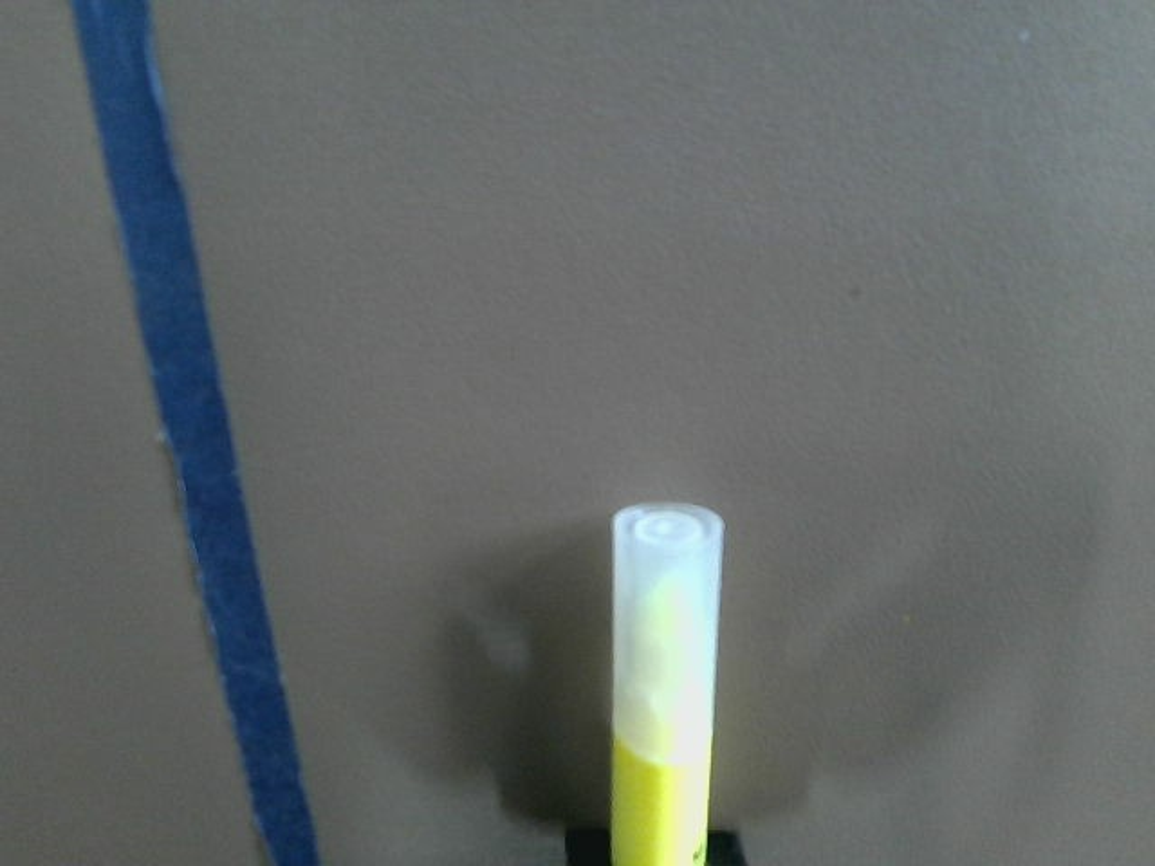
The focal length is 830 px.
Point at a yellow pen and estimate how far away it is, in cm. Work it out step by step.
Location: (665, 704)
Endpoints: (612, 685), (715, 686)
Span in pixels = √((715 - 612)² + (686 - 685)²) = 103 px
True span ≈ 1.6 cm
Depth = focal length · true span / span in pixels = 830 · 1.6 / 103 = 12.9 cm
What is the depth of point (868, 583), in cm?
13.4
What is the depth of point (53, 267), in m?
0.12
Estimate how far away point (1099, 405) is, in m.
0.12
